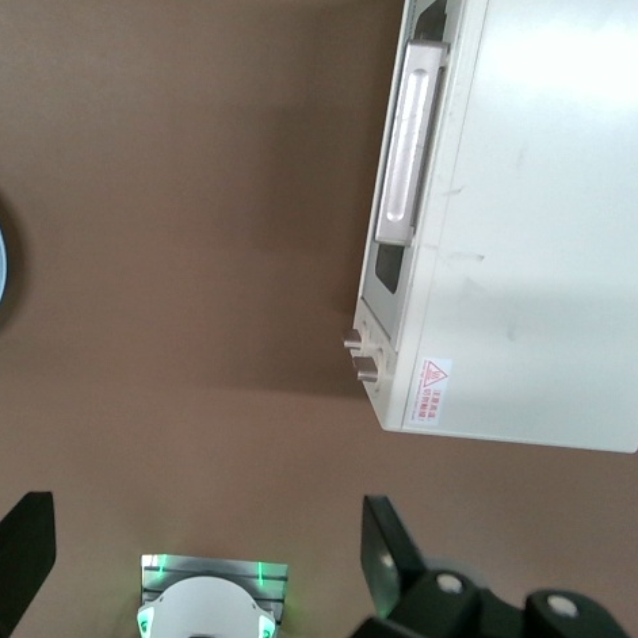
Q: in the gripper frame, how should the end effector translate to align with the silver bar handle located at (424, 54)? Answer in a sentence.
Shift it 121 millimetres right and 198 millimetres up.
300 millimetres forward along the gripper axis — would that still leave it short of the silver bar handle located at (424, 54)? (yes/no)
No.
